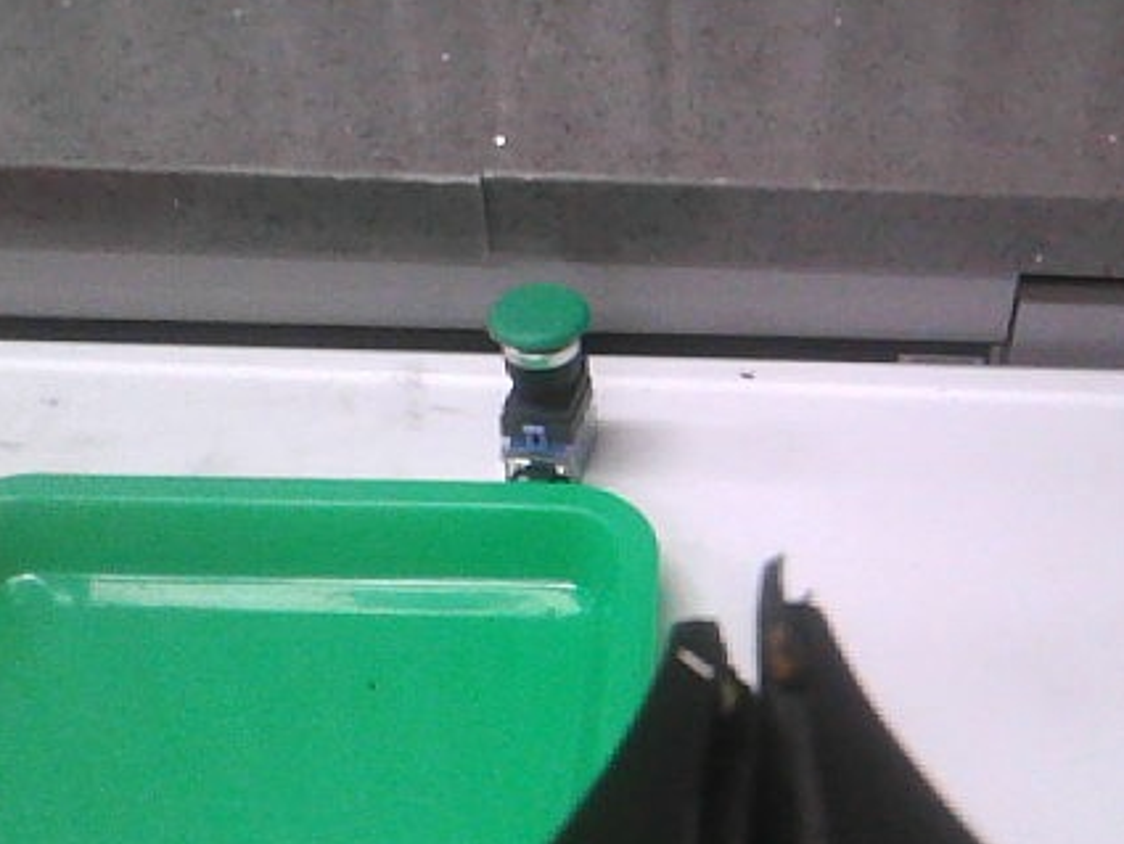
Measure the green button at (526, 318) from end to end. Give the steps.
Actual size ≈ 3.6 cm
Edges: (490, 318), (588, 318)
Apparent size = 588 - 490 = 98 px
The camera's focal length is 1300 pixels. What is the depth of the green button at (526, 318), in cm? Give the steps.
Distance = focal length * actual size / apparent size = 1300 * 3.6 / 98 = 47.8 cm
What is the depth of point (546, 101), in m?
0.577
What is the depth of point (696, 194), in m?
0.528
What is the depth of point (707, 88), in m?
0.592
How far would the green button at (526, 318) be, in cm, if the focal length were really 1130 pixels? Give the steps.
Distance = focal length * actual size / apparent size = 1130 * 3.6 / 98 = 41.5 cm
